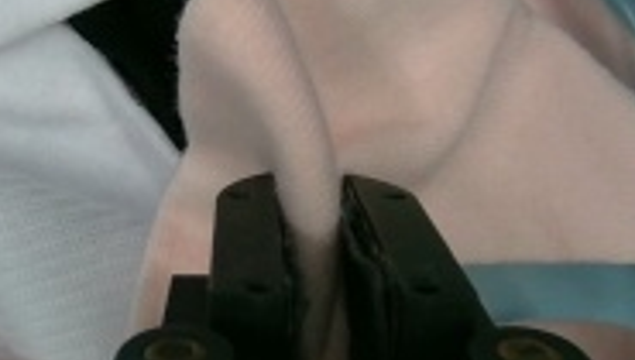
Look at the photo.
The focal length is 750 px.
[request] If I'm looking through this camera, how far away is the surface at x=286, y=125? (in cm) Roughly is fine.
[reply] about 10 cm
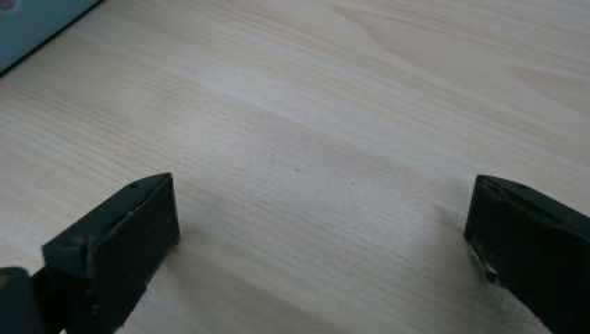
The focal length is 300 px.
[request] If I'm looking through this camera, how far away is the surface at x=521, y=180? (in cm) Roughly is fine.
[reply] about 11 cm
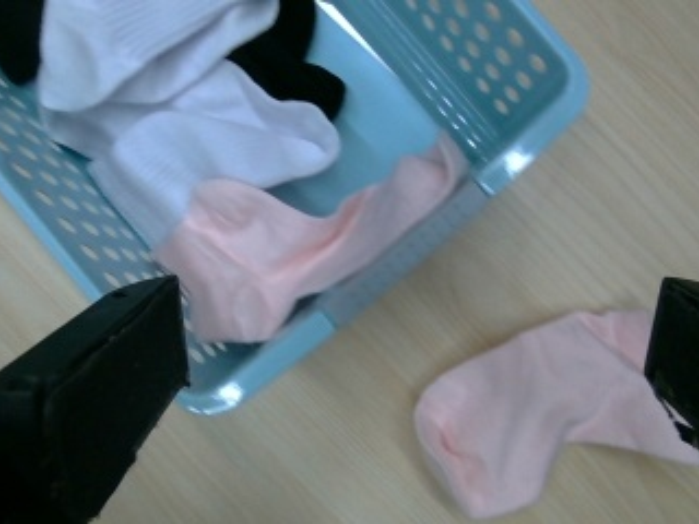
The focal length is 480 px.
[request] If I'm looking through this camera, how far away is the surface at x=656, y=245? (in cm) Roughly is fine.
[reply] about 27 cm
